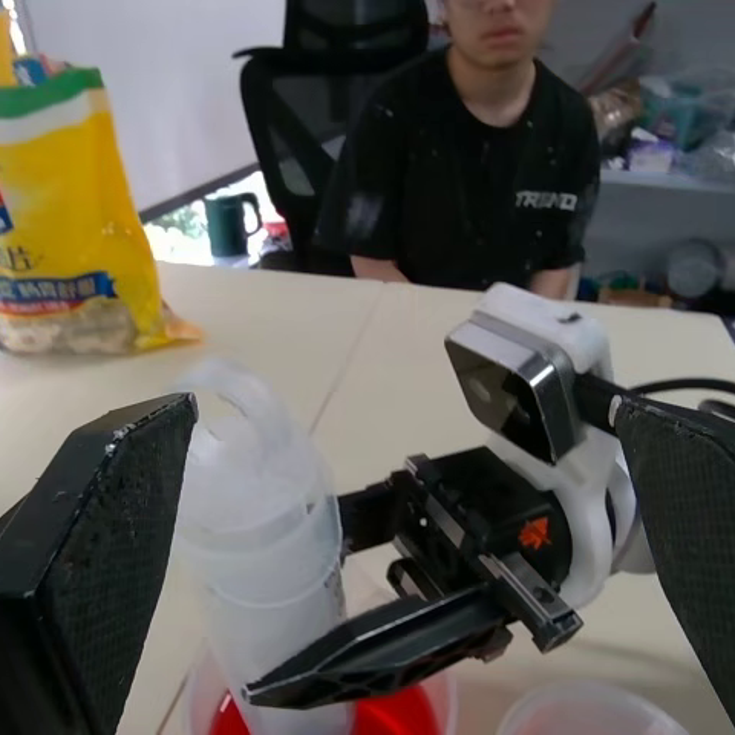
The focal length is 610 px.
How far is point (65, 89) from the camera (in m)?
0.45
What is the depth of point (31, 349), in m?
0.55
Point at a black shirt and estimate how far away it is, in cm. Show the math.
Location: (461, 170)
Opposite edges: (345, 144), (594, 196)
Span in the image = √((594 - 345)² + (196 - 144)²) = 254 px
Actual span ≈ 41.8 cm
Depth = focal length × actual span / span in the image = 610 × 41.8 / 254 = 100.4 cm
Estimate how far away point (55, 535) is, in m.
0.06
